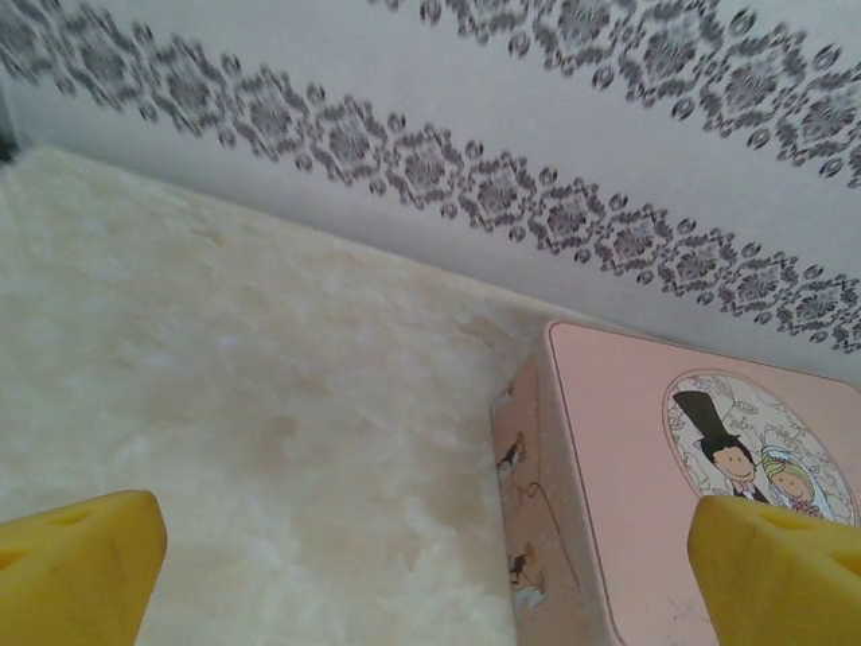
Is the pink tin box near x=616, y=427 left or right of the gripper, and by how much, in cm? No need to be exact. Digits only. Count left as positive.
-10

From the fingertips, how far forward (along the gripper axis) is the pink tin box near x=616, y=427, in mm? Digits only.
152

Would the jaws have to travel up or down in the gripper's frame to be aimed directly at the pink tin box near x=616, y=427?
down

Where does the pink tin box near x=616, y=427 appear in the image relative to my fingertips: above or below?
above

